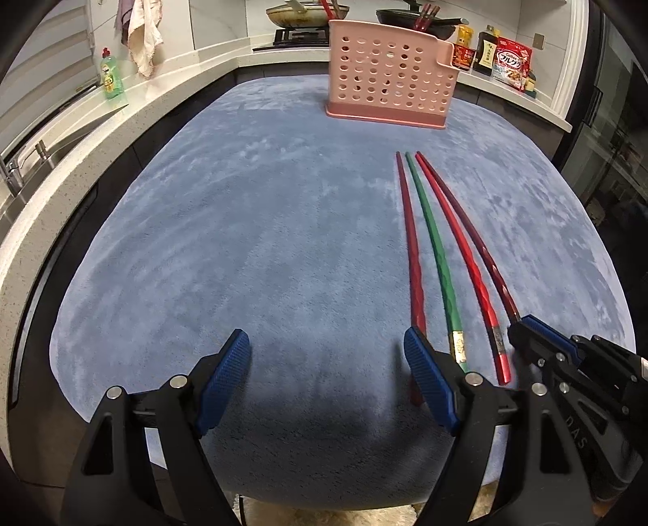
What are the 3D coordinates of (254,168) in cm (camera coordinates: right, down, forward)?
(-6.8, -9.2, 22.4)

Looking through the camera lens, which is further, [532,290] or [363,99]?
[363,99]

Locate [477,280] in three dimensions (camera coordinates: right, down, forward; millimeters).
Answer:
(109, 12, 154)

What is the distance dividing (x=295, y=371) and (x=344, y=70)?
0.33 m

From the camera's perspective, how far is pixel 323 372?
123mm

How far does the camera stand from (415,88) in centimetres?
26.1

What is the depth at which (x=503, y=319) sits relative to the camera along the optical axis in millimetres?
140

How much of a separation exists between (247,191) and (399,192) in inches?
5.26

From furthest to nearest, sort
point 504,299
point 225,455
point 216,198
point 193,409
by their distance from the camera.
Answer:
point 216,198 → point 504,299 → point 225,455 → point 193,409

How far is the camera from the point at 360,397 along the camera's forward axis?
116 mm

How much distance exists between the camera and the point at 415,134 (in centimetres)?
28.7

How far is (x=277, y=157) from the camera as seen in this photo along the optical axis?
0.24m

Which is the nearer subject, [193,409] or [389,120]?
[193,409]

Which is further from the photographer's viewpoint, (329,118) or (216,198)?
(329,118)

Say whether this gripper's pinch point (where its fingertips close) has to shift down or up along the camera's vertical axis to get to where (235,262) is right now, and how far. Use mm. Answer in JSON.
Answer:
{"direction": "up", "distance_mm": 35}

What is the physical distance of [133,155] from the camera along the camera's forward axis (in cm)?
27.8

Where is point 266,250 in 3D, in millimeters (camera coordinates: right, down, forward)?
(-40, -8, 167)

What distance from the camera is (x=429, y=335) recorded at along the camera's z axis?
0.14 m

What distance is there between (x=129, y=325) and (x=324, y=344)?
0.441 ft

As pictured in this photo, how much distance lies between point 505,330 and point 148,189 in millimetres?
348

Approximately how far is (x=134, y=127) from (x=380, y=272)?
0.40 m

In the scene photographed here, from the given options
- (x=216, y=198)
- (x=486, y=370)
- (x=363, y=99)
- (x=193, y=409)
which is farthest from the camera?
(x=363, y=99)

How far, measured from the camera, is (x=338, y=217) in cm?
18.7

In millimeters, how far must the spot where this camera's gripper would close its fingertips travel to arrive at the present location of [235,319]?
53

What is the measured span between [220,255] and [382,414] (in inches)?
5.67

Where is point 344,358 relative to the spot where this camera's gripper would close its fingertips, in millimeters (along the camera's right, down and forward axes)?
(11, 17, -3)

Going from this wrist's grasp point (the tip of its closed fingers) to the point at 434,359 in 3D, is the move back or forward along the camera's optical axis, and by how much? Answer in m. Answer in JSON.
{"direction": "back", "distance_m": 0.044}
